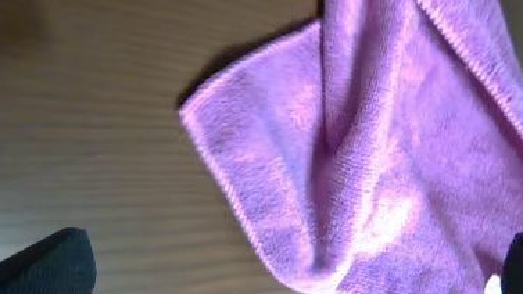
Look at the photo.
Could you estimate how far the cloth at pixel (335,121) is from the fingertips of the gripper, in mm? Answer in a sentence.

The cloth at pixel (335,121) sits 117mm from the gripper's fingertips.

